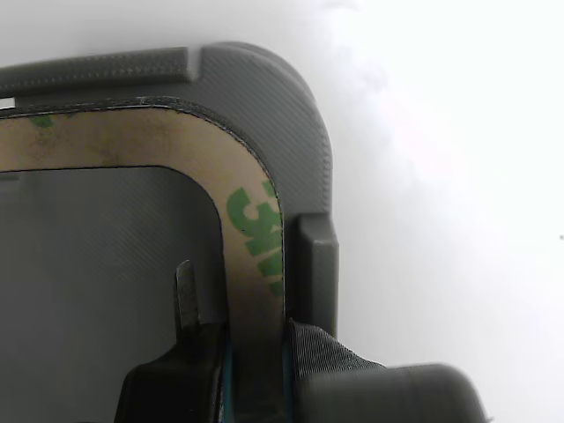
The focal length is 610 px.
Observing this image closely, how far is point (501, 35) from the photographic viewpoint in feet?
0.638

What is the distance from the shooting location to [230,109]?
149 mm

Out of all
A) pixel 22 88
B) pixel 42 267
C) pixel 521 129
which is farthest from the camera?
pixel 521 129

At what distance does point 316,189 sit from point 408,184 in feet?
0.214

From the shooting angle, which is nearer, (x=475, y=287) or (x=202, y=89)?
(x=202, y=89)

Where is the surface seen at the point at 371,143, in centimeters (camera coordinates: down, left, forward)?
(-2.8, -2.7, 20.6)

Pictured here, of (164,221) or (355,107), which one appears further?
(355,107)

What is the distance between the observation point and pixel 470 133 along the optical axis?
0.206 metres

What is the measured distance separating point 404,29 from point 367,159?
48 millimetres

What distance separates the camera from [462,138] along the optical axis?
206 mm

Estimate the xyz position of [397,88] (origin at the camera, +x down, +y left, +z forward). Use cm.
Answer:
(-4.7, -3.6, 20.1)

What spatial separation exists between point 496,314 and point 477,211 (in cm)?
4.5

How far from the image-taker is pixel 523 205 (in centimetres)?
21.4

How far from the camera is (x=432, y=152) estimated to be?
208mm

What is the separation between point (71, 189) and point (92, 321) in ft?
0.131

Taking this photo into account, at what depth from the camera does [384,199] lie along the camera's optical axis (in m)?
0.213

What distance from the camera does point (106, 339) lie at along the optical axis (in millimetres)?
170

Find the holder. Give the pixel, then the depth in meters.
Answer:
(300, 132), 0.152 meters
